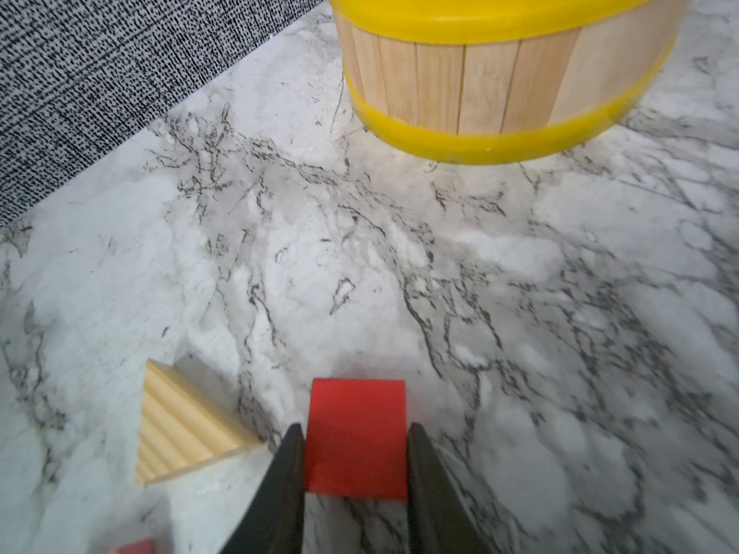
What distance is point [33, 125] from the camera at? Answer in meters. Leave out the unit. 0.232
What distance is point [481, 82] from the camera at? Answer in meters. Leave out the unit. 0.115
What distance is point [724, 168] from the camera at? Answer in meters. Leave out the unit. 0.125
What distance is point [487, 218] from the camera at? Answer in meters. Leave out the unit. 0.135
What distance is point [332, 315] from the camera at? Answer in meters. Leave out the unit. 0.128
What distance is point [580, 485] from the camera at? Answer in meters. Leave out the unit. 0.092
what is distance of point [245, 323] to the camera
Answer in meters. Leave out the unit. 0.135
